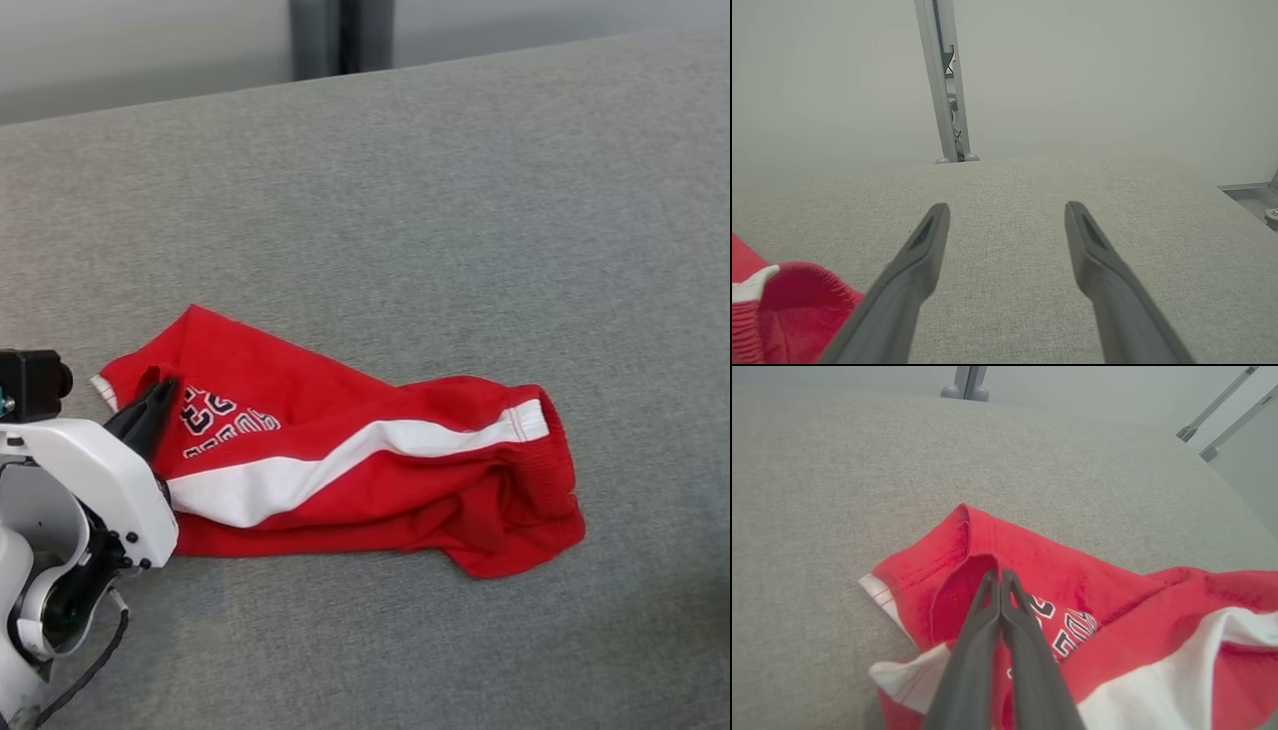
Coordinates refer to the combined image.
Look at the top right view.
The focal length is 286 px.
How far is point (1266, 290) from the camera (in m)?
0.222
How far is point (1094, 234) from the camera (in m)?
0.088
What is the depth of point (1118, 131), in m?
0.751
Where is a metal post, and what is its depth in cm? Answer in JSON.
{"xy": [939, 70], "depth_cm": 64.9}
